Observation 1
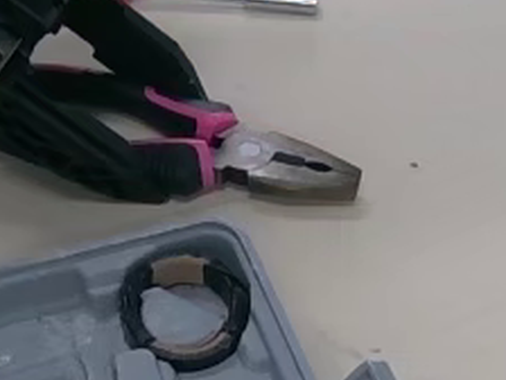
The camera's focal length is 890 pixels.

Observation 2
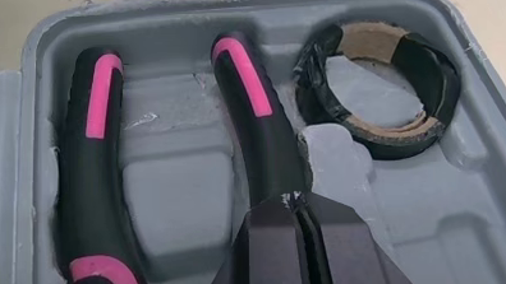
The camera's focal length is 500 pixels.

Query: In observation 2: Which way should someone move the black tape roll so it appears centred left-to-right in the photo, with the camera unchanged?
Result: Left.
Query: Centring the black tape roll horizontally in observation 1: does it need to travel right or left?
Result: Right.
